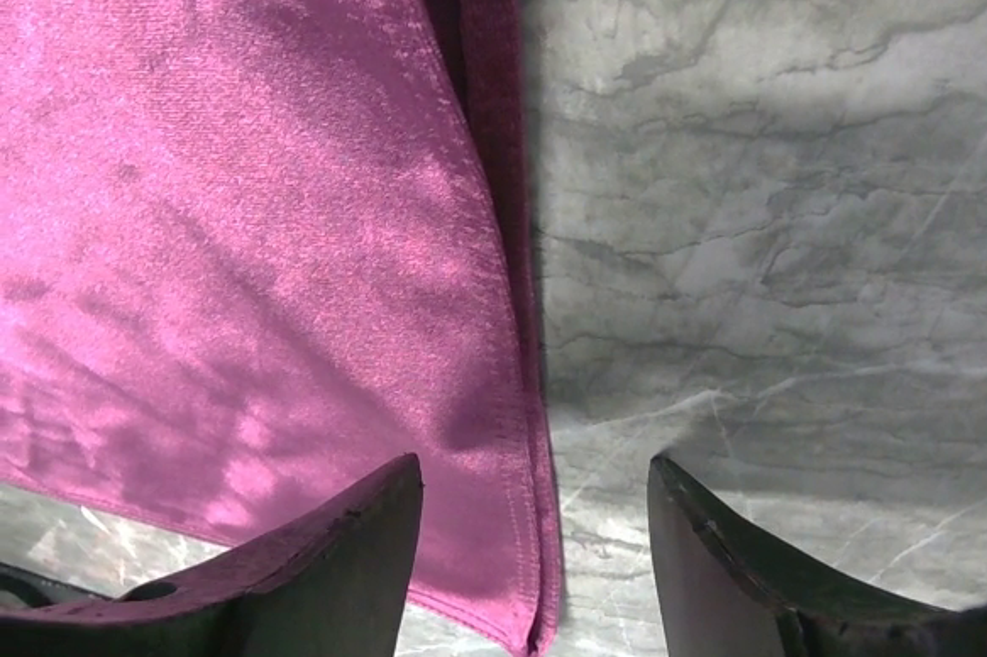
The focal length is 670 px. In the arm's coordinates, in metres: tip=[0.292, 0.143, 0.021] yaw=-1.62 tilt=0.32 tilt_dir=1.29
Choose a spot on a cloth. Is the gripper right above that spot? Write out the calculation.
Cloth: at (268, 295)
Going straight down, the gripper lands at: (540, 454)
Gap right in the picture ~ -0.060 m
Gap up in the picture ~ 0.033 m
Picture right, in the arm's axes = (cos(yaw), sin(yaw)) = (cos(-1.62), sin(-1.62)) = (-0.049, -0.999)
Picture up, in the arm's axes = (-sin(yaw), cos(yaw)) = (0.999, -0.049)
Move = gap right * picture right + gap up * picture up = -0.060 * (-0.049, -0.999) + 0.033 * (0.999, -0.049) = (0.036, 0.058) m
Goal = tip + move = (0.292, 0.143) + (0.036, 0.058) = (0.328, 0.201) m
Length of the move = sqrt(0.036**2 + 0.058**2) = 0.068 m
Lined up (within 0.02 m)? 0.068 >= 0.02, so no
